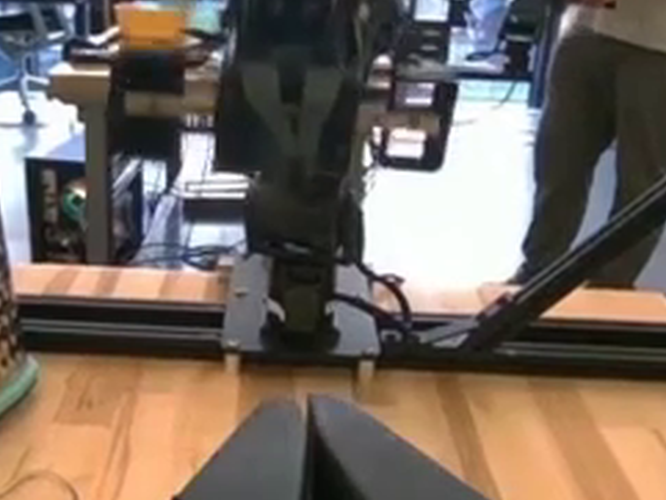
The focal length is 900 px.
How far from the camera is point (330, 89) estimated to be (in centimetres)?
46.5

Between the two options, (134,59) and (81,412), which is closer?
(134,59)

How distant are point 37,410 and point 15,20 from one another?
3624mm

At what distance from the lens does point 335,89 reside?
466 millimetres

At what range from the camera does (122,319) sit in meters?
0.751

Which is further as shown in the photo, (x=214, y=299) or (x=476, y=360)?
(x=214, y=299)

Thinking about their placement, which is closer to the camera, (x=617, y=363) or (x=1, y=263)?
(x=1, y=263)

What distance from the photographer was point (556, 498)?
22.94 inches

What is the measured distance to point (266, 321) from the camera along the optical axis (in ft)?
2.422

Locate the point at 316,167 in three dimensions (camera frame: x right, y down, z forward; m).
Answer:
(-0.010, -0.042, 0.458)

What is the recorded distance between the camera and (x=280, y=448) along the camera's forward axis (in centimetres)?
8.6

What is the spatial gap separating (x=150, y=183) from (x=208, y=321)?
2186mm

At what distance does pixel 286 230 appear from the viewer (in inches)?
27.11

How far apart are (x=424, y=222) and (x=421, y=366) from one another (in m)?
2.368

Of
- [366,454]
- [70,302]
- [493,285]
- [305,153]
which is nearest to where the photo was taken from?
[366,454]

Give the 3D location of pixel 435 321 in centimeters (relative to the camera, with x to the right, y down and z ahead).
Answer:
(8.3, 6.1, 76.5)

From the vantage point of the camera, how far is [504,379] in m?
0.724

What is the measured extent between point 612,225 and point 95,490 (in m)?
0.423

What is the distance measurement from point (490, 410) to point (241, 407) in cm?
18.5

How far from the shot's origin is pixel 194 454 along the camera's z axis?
594mm

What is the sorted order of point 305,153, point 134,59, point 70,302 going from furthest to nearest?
point 70,302, point 134,59, point 305,153

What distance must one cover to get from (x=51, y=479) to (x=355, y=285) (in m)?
0.322

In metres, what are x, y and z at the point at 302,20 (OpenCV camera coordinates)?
(-0.018, -0.121, 0.481)
